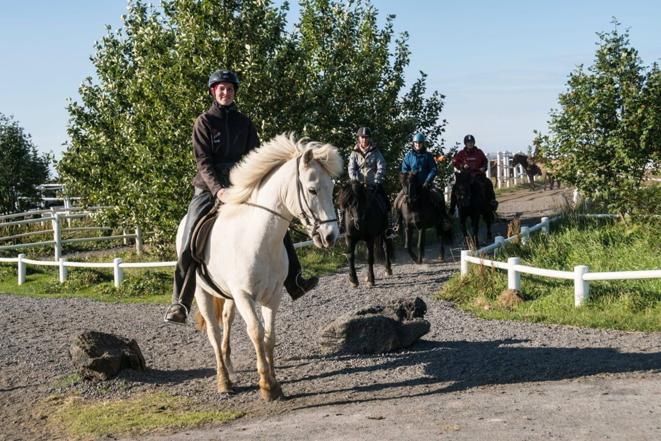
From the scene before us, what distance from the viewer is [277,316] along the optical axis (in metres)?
11.2

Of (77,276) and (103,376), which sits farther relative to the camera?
(77,276)

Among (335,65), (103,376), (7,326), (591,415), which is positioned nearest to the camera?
(591,415)

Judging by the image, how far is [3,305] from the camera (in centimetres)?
1406

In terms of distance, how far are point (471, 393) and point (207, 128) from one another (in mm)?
3693

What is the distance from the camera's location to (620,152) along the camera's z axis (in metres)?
14.2

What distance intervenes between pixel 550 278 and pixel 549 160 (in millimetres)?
5940

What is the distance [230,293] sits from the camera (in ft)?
23.3

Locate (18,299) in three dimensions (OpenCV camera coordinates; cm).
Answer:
(-671, 169, 1504)

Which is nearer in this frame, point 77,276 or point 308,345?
point 308,345

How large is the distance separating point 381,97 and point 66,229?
1036cm

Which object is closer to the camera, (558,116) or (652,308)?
(652,308)

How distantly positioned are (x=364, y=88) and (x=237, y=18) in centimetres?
464

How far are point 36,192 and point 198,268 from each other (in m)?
22.3

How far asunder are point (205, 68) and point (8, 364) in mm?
8288

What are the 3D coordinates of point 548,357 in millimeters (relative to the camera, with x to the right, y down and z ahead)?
(2316, 1456, 7422)

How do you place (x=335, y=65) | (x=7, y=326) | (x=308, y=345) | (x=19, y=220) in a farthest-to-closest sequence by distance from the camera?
(x=19, y=220)
(x=335, y=65)
(x=7, y=326)
(x=308, y=345)

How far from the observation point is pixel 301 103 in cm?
1658

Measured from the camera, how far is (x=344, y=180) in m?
18.7

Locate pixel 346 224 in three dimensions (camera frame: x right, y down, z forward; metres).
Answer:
(0.32, 0.07, 13.69)

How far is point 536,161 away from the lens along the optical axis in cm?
2303

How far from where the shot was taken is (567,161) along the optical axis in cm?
1544

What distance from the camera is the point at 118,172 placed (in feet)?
59.5
